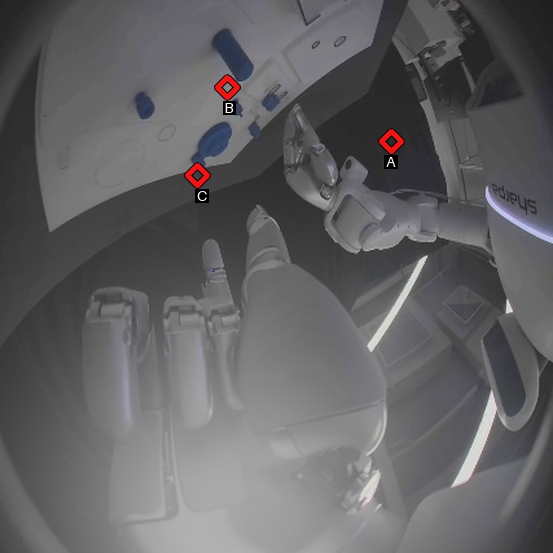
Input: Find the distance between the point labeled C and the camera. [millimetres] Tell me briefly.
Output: 334 mm, roughly.
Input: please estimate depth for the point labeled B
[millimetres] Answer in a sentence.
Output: The point labeled B sits about 156 mm away.
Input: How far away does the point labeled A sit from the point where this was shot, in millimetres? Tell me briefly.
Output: Estimated at 1011 mm.
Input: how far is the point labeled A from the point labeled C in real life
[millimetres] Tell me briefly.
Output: Around 1399 mm.
